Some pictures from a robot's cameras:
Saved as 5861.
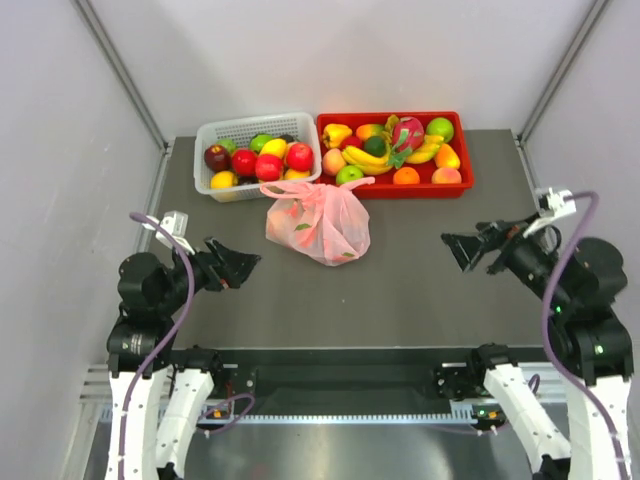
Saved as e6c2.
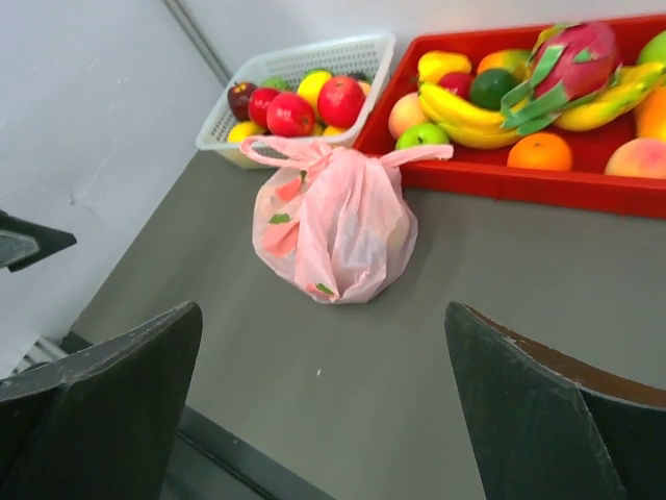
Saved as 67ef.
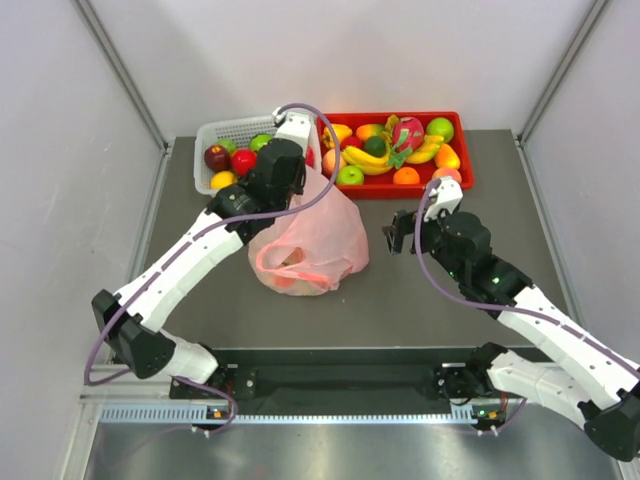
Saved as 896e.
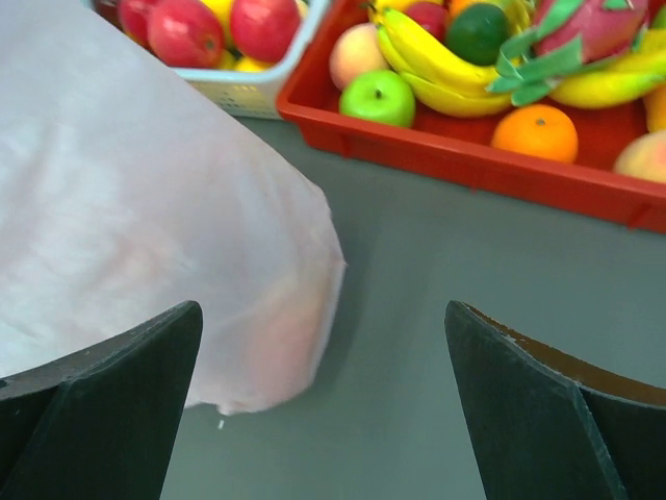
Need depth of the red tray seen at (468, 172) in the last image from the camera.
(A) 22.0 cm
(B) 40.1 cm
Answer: B
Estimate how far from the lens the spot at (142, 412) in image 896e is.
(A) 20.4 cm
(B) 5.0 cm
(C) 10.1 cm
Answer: C
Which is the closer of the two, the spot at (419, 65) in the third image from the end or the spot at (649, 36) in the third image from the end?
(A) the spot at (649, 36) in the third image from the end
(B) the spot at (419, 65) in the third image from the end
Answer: A
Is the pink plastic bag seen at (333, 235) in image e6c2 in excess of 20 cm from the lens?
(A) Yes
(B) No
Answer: A
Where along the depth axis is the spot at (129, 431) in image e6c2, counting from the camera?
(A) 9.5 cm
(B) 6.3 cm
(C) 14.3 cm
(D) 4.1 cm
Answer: A
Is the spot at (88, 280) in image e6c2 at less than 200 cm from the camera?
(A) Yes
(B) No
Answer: A
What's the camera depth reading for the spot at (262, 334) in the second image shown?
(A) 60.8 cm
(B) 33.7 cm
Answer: A
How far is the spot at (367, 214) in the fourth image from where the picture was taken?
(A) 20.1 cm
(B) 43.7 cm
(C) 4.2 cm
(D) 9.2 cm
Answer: B
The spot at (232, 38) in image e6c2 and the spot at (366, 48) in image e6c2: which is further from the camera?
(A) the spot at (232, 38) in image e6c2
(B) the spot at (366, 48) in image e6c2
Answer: A
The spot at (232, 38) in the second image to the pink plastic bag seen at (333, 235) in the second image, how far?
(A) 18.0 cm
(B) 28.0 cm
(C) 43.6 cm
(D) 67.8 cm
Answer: D
